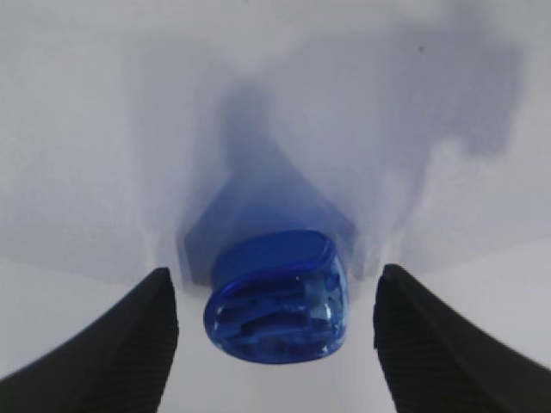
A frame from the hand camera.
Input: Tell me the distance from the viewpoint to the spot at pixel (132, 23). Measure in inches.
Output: 3.7 in
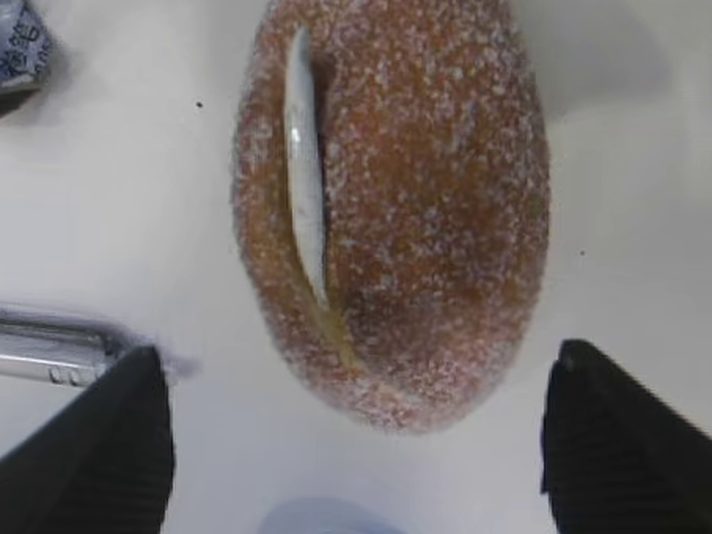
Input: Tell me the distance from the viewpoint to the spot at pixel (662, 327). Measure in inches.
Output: 7.8 in
